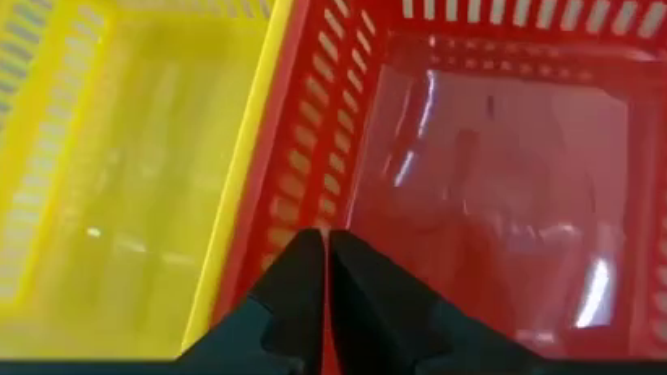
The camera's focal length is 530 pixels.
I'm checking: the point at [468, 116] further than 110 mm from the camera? Yes.
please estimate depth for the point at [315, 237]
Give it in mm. The camera is 101 mm from the point at [315, 237].
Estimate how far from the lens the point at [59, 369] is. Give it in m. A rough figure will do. Its depth is about 0.03 m.
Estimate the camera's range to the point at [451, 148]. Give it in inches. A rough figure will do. Maybe 7 in.
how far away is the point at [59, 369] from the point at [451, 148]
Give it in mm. Just about 156 mm.
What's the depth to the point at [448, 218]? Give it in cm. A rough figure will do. 17 cm, roughly.
